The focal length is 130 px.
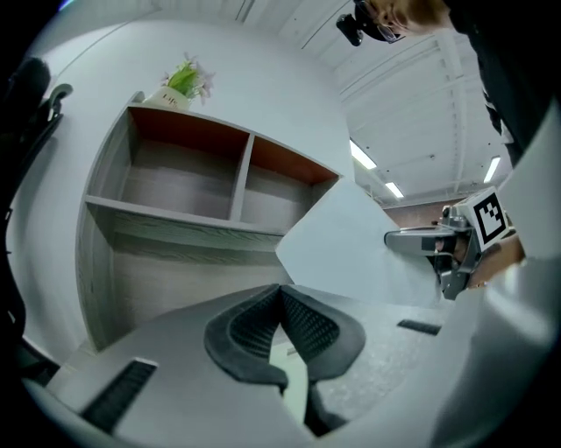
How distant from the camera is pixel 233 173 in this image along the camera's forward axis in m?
0.372

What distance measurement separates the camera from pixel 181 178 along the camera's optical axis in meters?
0.298

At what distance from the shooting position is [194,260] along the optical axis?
0.996ft

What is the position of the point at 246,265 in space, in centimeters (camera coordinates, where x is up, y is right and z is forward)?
(-13.1, -9.7, 37.4)

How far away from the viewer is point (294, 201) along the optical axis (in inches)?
18.95

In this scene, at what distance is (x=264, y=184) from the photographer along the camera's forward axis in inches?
16.74

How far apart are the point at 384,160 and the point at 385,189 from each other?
1.780 metres

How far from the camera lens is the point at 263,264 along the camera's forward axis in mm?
401

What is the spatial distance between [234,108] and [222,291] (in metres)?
0.617

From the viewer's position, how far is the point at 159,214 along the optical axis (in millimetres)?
173

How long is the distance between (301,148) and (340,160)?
301 mm

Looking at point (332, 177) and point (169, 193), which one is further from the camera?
point (332, 177)

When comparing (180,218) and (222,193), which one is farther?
(222,193)

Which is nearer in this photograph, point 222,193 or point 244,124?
point 222,193

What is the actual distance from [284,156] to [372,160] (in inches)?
104.67

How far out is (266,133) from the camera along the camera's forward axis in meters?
0.441

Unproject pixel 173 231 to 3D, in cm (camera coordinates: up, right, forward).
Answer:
(-2.4, -26.3, 27.4)

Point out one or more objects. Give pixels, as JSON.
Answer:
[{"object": "sheet", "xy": [351, 245]}]
